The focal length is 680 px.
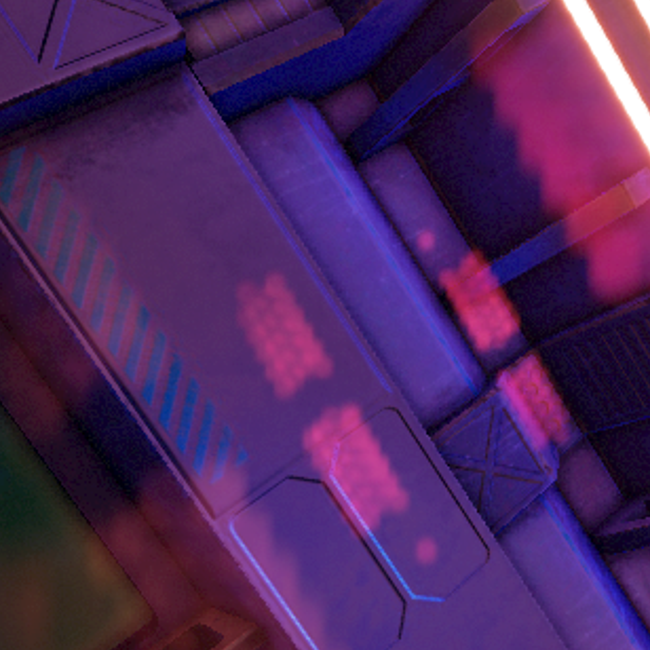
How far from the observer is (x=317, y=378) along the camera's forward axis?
1968 millimetres

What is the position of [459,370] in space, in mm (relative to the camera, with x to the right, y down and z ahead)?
(490, 167, 2377)

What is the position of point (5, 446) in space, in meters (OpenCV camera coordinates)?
(-1.05, 0.42, 2.43)

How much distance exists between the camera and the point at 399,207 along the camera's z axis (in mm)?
2620

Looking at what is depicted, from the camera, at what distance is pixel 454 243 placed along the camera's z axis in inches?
104

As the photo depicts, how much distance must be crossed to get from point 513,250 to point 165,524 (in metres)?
1.44

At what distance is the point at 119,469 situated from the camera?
2.20 meters

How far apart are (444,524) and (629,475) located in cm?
107

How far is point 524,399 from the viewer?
2481mm

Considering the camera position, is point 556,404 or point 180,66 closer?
point 180,66

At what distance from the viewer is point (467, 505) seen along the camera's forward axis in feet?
6.55

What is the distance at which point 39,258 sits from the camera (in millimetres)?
1869

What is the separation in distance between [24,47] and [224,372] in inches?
36.2

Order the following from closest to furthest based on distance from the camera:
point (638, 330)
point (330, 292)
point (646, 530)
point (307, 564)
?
point (307, 564), point (330, 292), point (638, 330), point (646, 530)

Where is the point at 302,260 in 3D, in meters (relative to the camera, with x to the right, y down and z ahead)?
(-0.05, -0.18, 2.02)

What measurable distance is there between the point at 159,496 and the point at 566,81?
1.78 metres

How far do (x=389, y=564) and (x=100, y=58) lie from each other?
155cm

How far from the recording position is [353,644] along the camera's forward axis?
72.9 inches

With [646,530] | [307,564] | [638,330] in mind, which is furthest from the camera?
[646,530]

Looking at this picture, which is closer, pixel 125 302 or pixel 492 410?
pixel 125 302

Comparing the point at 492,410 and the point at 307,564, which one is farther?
the point at 492,410

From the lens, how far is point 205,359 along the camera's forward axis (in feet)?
6.27

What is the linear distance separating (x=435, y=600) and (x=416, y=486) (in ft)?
1.12
